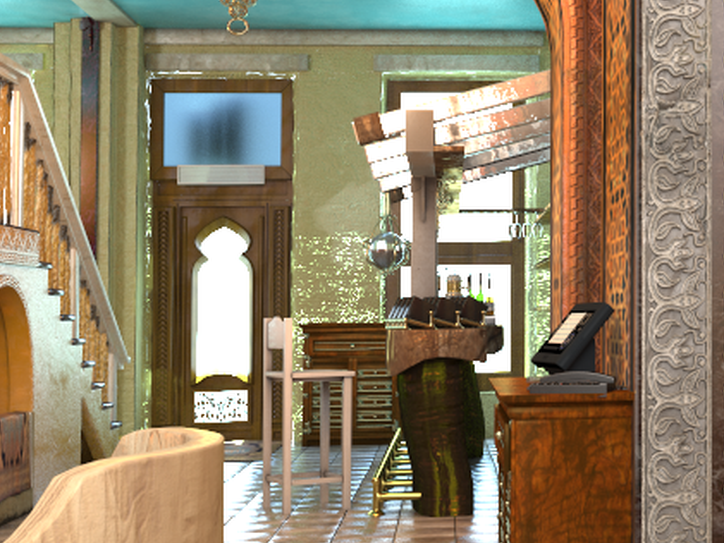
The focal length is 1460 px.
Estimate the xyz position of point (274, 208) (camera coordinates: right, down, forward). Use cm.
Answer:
(-90, -68, 1624)

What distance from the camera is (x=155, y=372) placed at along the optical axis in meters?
16.2

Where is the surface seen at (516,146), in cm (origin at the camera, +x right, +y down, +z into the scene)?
(137, -110, 1294)

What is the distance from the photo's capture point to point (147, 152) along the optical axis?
53.5ft

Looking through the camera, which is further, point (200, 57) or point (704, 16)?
point (200, 57)

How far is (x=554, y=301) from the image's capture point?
8864 millimetres

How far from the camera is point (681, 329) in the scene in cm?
486

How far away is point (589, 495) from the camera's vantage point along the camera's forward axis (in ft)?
16.5

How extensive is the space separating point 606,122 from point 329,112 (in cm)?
1030

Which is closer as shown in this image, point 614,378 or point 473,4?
point 614,378

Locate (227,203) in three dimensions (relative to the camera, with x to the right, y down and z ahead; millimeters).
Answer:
(-1399, -734, 16330)

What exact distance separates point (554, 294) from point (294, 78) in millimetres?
7870

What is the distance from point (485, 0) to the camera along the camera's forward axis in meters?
14.5

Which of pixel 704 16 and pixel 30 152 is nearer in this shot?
pixel 704 16

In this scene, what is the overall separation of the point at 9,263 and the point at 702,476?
6571mm

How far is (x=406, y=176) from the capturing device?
13.0m

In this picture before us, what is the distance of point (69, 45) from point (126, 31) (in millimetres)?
590

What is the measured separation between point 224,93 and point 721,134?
1179cm

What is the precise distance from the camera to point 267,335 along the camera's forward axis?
10503 mm

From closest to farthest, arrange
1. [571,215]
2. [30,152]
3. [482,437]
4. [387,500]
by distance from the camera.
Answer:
[571,215], [387,500], [30,152], [482,437]

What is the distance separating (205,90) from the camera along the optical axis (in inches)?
642

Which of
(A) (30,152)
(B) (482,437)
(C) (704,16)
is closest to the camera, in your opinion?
(C) (704,16)

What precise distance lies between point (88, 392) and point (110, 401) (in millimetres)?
1227
